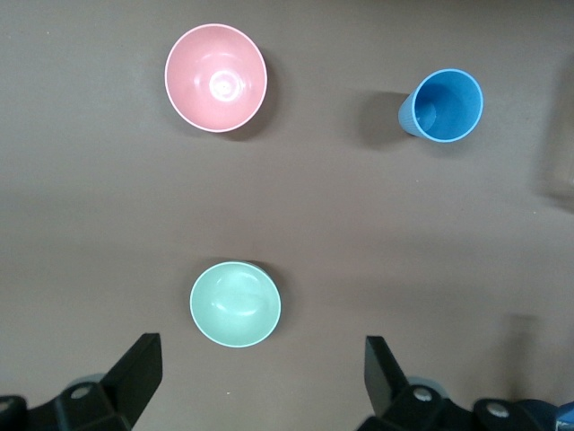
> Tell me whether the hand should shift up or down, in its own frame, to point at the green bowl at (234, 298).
Down
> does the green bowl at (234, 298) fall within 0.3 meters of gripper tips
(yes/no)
No
